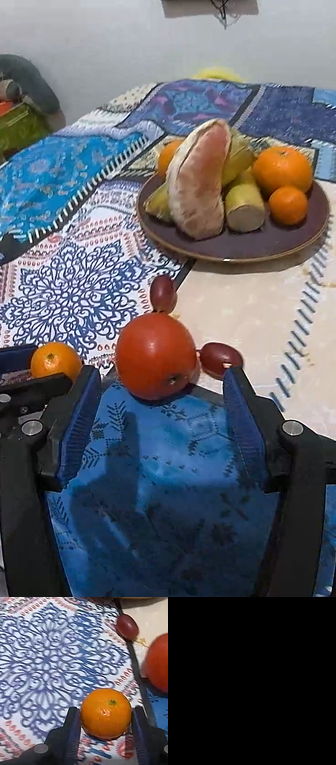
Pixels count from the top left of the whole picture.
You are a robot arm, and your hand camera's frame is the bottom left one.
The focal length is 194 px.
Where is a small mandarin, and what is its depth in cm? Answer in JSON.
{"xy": [106, 714], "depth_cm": 11.0}
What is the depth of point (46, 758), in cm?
7.2
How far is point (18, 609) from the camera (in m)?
0.18
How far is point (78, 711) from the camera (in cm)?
11.6
